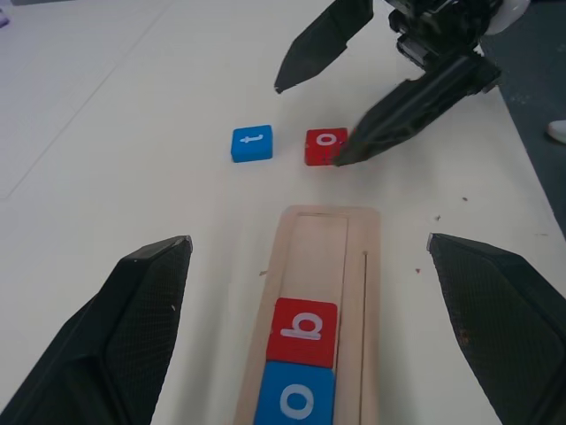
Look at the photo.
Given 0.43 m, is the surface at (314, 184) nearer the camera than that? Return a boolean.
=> True
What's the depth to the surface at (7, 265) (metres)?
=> 0.210
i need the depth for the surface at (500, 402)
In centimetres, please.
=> 7.0
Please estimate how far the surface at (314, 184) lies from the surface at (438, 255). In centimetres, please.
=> 12.3
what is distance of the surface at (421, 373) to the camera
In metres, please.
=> 0.140
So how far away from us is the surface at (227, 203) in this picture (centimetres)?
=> 21.9
